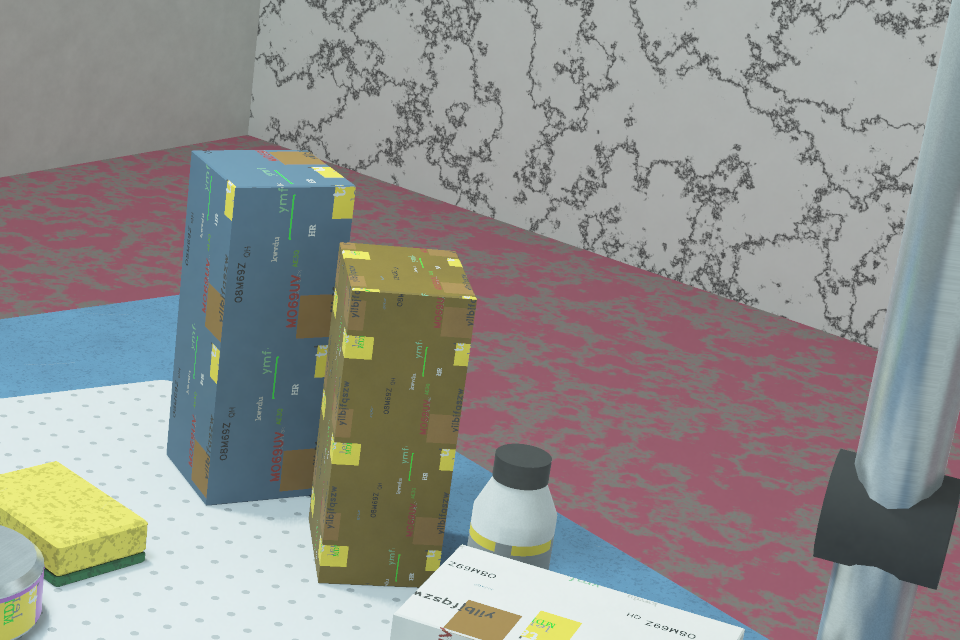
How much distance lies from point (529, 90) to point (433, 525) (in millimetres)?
3689

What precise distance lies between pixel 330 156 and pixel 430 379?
13.556ft

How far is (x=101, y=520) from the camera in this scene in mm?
1015

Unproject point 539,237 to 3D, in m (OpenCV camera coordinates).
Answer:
(0.150, -0.207, 4.696)

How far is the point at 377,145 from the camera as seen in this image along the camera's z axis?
4.981 metres

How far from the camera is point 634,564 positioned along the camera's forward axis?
43.76 inches

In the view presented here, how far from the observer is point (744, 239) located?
4376 millimetres

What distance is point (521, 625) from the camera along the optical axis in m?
0.889

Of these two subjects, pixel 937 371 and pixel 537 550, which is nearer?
pixel 937 371

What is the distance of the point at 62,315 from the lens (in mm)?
1370

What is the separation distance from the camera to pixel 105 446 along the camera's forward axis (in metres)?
1.166

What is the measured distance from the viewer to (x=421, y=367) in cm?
99.8

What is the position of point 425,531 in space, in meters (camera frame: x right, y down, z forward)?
(-0.030, 0.117, 1.033)

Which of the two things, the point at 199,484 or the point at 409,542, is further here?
the point at 199,484

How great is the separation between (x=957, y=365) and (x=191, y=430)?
1.627 feet

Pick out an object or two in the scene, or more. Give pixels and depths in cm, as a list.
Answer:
- box (255, 321): 107.6 cm

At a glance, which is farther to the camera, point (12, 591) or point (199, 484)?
point (199, 484)

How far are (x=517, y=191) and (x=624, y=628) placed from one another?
386.7 cm
